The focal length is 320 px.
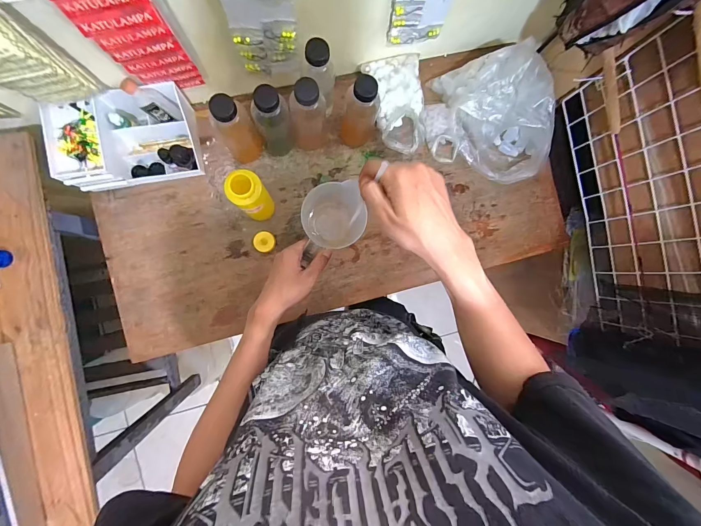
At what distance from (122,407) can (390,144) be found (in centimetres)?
139.6

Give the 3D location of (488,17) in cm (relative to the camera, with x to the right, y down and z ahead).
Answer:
(27.8, -49.2, 64.6)

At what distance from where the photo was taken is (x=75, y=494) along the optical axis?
1.849 feet

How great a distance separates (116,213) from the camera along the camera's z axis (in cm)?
66.0

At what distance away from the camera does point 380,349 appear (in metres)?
0.347

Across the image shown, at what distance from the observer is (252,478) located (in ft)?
0.740

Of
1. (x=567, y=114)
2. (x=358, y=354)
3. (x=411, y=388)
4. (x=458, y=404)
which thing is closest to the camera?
(x=458, y=404)

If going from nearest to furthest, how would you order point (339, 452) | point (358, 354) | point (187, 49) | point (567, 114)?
point (339, 452)
point (358, 354)
point (187, 49)
point (567, 114)

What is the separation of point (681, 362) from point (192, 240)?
0.964m

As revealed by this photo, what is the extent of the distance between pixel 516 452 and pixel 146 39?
0.653 metres

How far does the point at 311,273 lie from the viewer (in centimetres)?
47.7

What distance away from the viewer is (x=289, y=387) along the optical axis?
0.325 meters

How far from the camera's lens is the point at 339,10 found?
524mm

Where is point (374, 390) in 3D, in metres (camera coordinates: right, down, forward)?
(0.022, 0.121, 0.306)

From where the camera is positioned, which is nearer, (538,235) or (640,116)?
(640,116)

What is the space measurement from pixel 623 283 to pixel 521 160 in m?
0.344

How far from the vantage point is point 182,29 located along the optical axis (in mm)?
490

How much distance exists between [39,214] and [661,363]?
3.891 ft

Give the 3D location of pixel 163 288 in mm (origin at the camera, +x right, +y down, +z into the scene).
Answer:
(-387, 53, 667)

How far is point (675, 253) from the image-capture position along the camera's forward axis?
0.589 metres

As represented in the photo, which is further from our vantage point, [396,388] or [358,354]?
[358,354]

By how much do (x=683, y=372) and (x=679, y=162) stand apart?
1.230 feet
